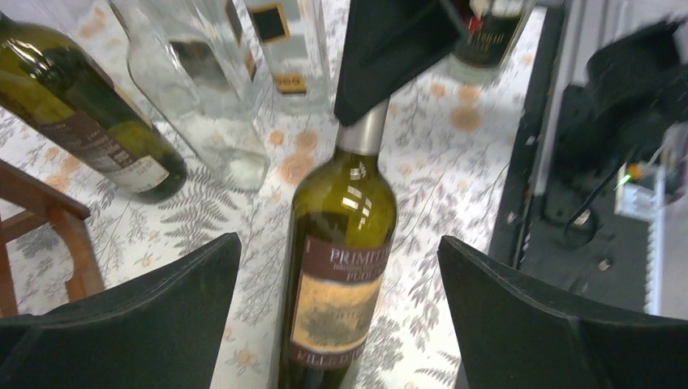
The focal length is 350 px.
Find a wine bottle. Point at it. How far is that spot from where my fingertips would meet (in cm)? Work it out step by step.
Where the fingertips would meet: at (340, 242), depth ≈ 14.9 cm
Wine bottle: at (61, 93), depth ≈ 26.7 cm
Forward = object depth - fingertip depth = 26.7 - 14.9 = 11.8 cm
Right of the fingertips ≈ -21.8 cm
Down from the fingertips ≈ -10.0 cm
Straight-line distance = √(forward² + right² + down²) = √(11.8² + (-21.8)² + (-10.0)²) = 26.7 cm
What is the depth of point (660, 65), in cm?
27.1
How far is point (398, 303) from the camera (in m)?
0.355
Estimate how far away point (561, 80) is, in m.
0.452
